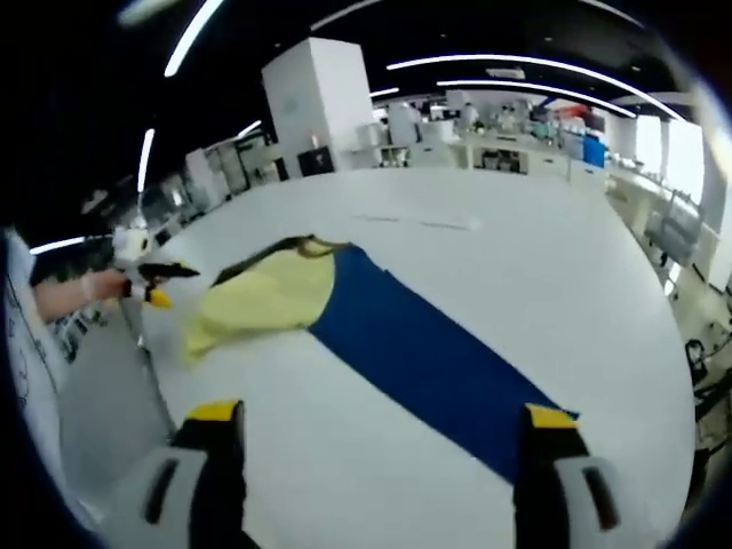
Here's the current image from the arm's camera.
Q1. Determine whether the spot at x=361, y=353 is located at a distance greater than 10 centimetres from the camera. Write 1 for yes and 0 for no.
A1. 1

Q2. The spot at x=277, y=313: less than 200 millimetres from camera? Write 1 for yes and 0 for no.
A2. 0

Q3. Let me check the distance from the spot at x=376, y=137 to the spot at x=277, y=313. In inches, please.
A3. 106.4 inches

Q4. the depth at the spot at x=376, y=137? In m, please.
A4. 2.313 metres

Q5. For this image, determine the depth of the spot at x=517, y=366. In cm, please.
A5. 21.1 centimetres

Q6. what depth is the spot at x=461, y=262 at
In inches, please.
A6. 14.4 inches

